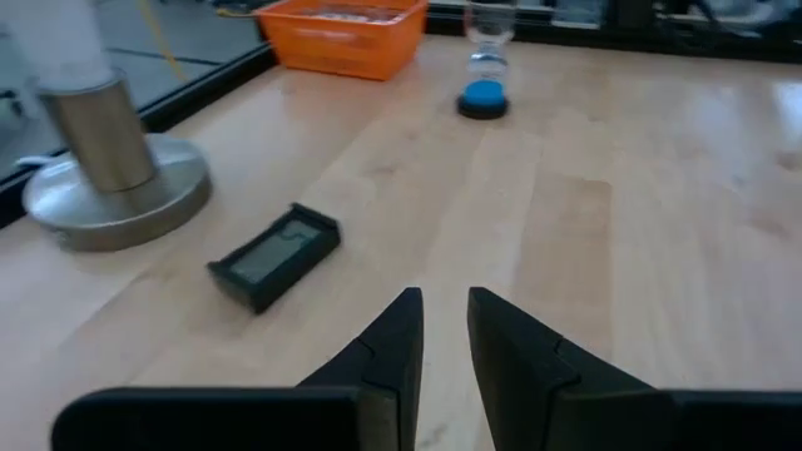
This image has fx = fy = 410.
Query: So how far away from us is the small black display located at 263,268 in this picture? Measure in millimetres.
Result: 197 millimetres
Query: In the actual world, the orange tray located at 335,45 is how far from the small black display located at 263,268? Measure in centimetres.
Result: 27.9 centimetres
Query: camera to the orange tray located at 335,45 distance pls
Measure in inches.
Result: 15.5 inches
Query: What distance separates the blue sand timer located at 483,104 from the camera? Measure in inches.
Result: 13.3 inches
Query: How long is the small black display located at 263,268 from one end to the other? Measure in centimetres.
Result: 6.3 centimetres
